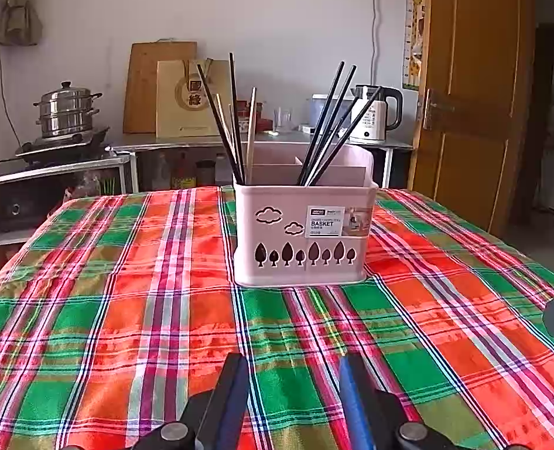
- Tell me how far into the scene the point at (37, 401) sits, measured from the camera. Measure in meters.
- 0.204 m.
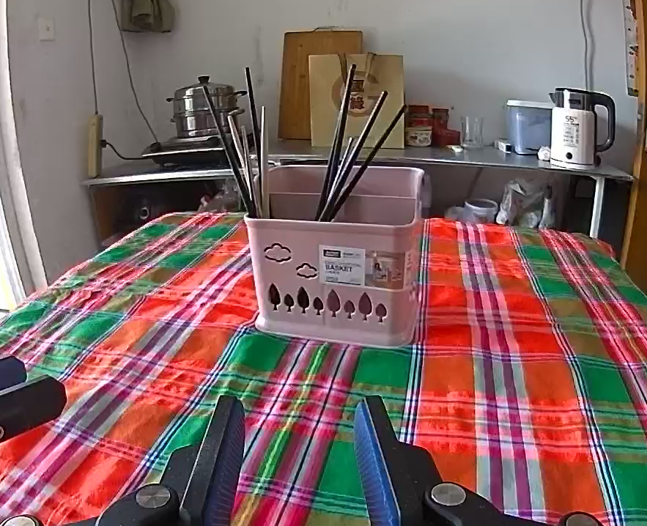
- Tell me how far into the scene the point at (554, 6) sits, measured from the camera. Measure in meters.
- 1.361 m.
